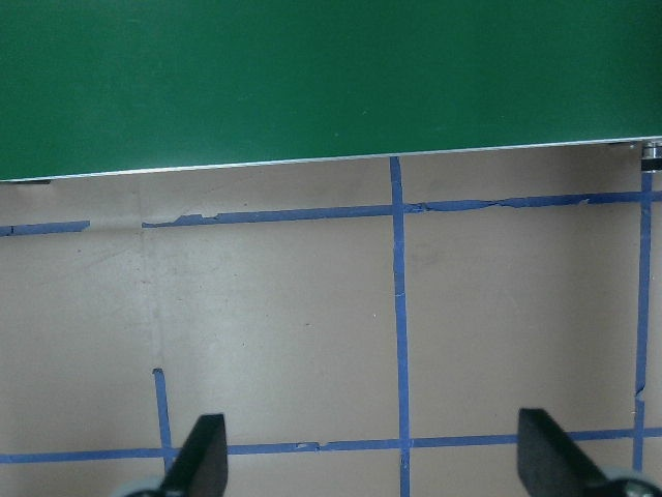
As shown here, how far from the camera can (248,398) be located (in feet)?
1.596

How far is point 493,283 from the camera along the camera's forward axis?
466 mm

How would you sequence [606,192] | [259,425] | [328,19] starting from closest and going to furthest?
[328,19], [606,192], [259,425]

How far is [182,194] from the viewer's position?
0.461 metres

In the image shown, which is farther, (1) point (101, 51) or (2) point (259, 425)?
(2) point (259, 425)

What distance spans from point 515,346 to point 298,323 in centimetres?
21.7

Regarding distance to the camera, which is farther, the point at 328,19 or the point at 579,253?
the point at 579,253

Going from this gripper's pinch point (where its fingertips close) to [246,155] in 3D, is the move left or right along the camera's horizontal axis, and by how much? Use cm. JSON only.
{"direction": "left", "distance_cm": 8.3}

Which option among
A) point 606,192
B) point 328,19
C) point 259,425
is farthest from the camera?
point 259,425

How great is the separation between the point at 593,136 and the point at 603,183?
0.313ft

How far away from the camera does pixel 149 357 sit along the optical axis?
1.584ft

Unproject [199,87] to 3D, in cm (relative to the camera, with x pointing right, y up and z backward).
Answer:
(-11.0, 12.6, -38.0)

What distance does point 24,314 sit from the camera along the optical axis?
480 millimetres

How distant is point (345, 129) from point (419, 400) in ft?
0.916

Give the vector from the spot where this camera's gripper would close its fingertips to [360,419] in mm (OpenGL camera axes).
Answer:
(13, -117, -327)

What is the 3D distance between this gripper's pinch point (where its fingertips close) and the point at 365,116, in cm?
27.2

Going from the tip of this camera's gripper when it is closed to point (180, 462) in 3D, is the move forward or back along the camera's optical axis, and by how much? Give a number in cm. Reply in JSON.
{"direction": "back", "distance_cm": 4.3}

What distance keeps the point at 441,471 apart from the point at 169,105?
0.435 m

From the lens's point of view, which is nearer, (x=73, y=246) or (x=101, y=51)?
(x=101, y=51)

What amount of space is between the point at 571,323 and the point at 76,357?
0.497 m

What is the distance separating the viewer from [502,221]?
18.03 inches

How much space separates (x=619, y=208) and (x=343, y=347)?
0.296 meters

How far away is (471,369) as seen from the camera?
0.478 m

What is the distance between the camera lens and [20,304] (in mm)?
479

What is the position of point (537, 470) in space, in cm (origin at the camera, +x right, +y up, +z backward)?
(5.5, -6.2, -13.1)

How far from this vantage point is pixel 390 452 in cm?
49.1

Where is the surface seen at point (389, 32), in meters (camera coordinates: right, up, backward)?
(0.041, 0.165, -0.372)
